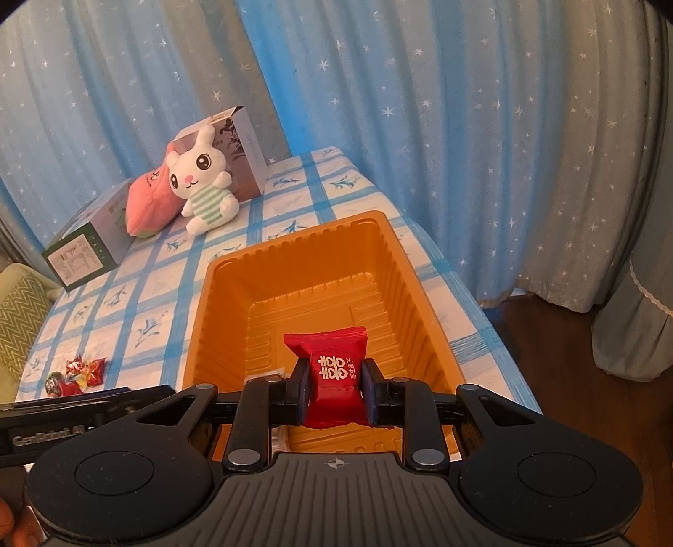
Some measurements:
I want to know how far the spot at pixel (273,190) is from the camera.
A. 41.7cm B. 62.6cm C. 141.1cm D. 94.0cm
B
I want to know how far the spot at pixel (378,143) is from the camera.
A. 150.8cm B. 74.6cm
B
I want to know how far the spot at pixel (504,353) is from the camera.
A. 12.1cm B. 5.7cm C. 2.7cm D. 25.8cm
D
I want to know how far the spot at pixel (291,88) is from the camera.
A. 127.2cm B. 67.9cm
B
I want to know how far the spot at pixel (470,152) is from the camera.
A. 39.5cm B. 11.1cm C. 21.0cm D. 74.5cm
D
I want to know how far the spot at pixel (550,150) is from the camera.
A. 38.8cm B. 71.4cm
B
